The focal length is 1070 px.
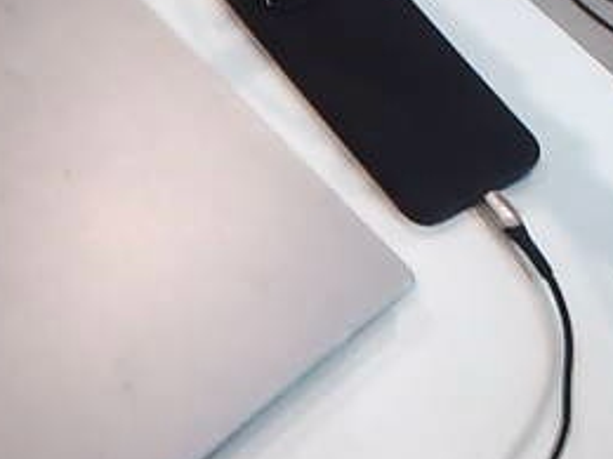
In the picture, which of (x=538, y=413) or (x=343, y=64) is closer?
(x=538, y=413)

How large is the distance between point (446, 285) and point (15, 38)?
0.196 m

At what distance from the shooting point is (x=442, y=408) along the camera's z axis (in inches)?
15.81

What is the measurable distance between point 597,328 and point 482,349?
0.057m

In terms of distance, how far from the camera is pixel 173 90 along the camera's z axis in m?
0.421

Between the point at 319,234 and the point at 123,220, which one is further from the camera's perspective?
the point at 319,234

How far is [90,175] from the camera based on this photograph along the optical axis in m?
0.385

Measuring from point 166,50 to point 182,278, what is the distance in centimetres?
10.7

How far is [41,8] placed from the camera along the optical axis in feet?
1.381

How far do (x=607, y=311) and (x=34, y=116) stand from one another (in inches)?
9.69

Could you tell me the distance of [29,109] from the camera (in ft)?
1.288

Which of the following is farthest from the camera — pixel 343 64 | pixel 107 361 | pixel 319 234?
pixel 343 64

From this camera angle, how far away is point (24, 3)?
1.377 ft

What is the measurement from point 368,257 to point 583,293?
10.6cm

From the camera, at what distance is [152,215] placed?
15.13 inches

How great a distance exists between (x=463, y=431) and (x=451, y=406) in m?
0.011

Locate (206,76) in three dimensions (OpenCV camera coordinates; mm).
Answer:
(-40, -62, 430)

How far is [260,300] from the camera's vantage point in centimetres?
38.0

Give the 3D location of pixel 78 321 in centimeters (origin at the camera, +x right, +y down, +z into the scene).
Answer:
(-7.6, 3.1, 35.2)

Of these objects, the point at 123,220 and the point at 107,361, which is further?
the point at 123,220

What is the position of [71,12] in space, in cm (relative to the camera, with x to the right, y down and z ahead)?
(-9.3, -8.6, 42.5)

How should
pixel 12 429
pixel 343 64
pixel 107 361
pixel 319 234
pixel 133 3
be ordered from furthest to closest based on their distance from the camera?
pixel 343 64, pixel 133 3, pixel 319 234, pixel 107 361, pixel 12 429

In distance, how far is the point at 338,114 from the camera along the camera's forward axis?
1.502ft
